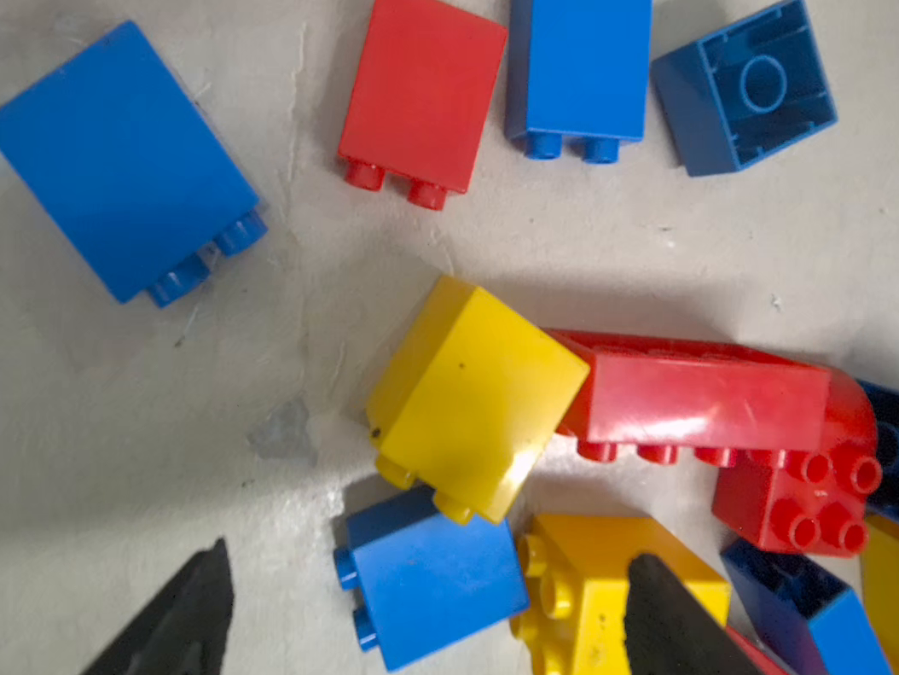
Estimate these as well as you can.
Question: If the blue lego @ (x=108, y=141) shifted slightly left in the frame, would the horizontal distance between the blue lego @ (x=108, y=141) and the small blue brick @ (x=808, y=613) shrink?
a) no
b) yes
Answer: a

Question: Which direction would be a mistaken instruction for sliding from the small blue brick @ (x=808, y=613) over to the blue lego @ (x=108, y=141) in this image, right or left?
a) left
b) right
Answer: b

